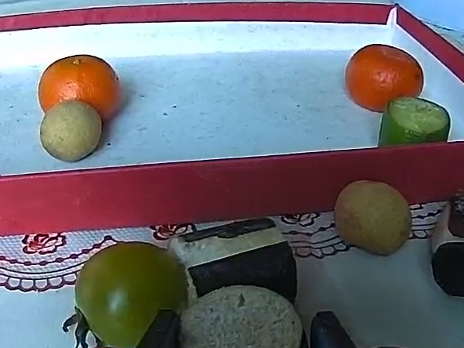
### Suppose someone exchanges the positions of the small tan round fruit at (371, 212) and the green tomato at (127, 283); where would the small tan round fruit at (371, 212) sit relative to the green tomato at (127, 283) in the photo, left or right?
left

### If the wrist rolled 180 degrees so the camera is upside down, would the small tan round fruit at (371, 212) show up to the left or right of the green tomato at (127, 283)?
left

